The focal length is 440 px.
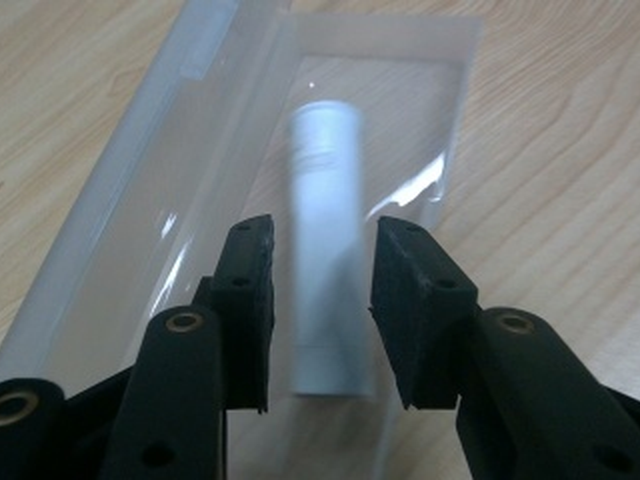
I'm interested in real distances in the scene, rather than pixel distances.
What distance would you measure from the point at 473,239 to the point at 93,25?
0.220 metres

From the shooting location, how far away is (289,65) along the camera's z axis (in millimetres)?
186

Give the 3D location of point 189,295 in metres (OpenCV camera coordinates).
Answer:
(-0.047, 0.020, 0.152)

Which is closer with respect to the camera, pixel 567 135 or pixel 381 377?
pixel 381 377

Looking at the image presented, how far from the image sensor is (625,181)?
0.142m

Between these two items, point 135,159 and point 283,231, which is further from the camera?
point 283,231

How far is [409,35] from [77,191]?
0.498 ft

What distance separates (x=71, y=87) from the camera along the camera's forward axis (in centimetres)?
20.5

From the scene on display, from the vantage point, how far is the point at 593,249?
13.5 cm

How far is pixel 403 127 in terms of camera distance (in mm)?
163

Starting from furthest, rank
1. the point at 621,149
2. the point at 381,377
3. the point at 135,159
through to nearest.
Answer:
1. the point at 621,149
2. the point at 381,377
3. the point at 135,159

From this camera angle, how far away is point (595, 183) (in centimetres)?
14.3

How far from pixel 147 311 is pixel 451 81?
0.464 feet

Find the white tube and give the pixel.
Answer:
(327, 249)

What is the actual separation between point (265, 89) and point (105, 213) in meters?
0.133

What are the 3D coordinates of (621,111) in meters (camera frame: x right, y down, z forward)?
(0.099, -0.043, 0.152)

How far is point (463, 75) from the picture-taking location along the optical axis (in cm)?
16.8

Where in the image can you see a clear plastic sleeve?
(161, 231)

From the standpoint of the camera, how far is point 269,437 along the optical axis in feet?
0.417
